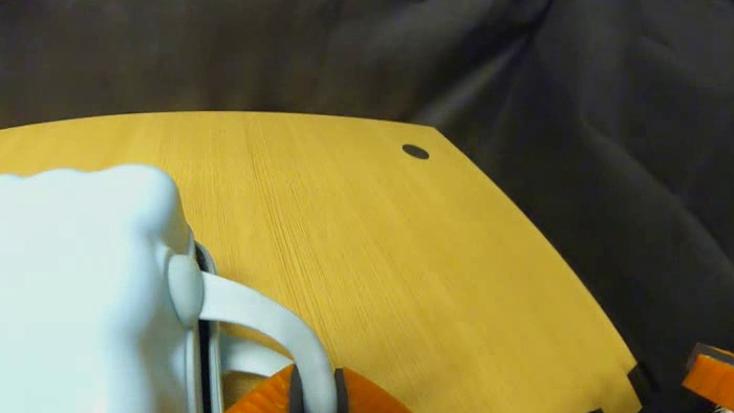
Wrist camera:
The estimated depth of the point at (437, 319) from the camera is 305 mm.
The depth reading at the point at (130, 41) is 369 mm.
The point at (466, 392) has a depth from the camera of 243 mm.
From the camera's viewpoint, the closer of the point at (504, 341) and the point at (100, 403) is the point at (100, 403).
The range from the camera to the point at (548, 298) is 381 mm.
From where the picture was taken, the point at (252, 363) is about 169 mm away.
